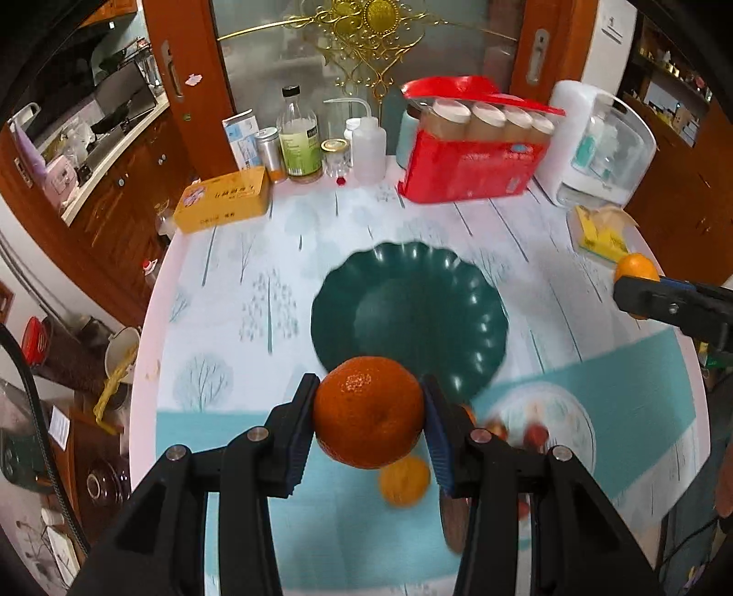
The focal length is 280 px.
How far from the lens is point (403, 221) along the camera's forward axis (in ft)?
1.464

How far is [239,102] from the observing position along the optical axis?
409 mm

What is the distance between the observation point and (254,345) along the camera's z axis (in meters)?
0.341

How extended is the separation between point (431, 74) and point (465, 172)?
25.9 cm

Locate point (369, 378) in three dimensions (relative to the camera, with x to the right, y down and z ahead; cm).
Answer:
(0.2, 2.2, 8.9)

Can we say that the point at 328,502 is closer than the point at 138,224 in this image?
Yes

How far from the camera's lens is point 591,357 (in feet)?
1.063

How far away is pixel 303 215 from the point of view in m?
0.456

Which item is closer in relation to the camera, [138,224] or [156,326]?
[156,326]

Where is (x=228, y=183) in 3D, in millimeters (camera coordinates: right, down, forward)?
(-253, -237, 443)

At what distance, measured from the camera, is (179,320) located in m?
0.358

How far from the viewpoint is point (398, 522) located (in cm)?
24.0

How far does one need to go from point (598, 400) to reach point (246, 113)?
2.571 feet

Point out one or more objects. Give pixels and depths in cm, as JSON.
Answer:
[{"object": "deep-orange mandarin", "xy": [369, 412], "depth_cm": 8.3}, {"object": "tree-print tablecloth", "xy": [229, 293], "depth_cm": 38.0}]

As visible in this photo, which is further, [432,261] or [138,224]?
[138,224]

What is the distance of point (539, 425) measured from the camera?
0.265 m

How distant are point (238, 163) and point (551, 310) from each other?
0.630 m

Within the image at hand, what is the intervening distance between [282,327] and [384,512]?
10.10 inches
